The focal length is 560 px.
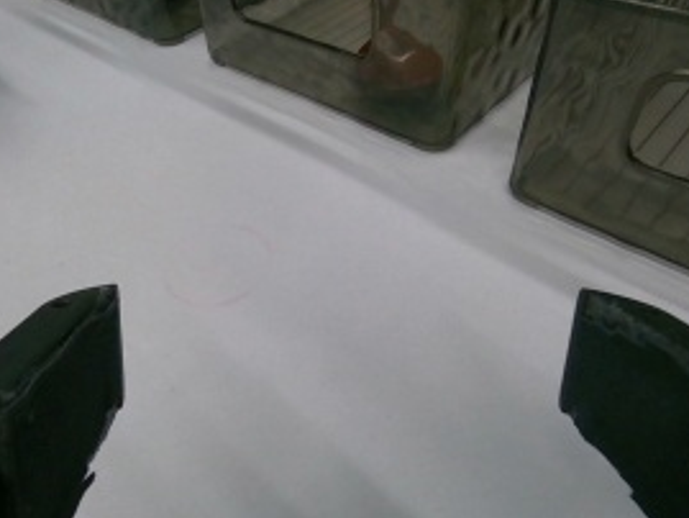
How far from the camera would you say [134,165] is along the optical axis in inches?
9.46

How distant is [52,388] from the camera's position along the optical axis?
0.214 ft

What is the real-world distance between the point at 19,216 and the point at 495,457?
0.661ft

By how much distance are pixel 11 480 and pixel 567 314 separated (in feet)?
0.53

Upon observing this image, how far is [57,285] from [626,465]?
0.597ft

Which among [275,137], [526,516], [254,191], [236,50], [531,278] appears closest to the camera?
[526,516]

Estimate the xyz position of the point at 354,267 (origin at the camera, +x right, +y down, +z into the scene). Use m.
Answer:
(0.003, 0.003, 0.194)

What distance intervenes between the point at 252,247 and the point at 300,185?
0.123ft

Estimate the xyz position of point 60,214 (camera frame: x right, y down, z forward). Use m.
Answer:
(-0.118, -0.019, 0.220)

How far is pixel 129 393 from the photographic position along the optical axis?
0.532 ft

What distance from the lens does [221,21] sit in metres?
0.27

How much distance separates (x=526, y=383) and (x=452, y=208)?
7.5 centimetres

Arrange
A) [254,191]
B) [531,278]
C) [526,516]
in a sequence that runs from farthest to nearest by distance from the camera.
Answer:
[254,191], [531,278], [526,516]

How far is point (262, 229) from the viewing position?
0.21 m

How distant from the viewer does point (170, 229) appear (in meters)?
0.21

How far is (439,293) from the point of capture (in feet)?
0.61

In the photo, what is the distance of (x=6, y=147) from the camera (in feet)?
0.84

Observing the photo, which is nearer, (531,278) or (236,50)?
(531,278)

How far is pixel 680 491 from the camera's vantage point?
75mm

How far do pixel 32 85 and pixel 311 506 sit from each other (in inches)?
10.91

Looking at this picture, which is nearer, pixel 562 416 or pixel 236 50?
pixel 562 416

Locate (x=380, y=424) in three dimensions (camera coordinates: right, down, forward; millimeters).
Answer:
(9, 45, 154)
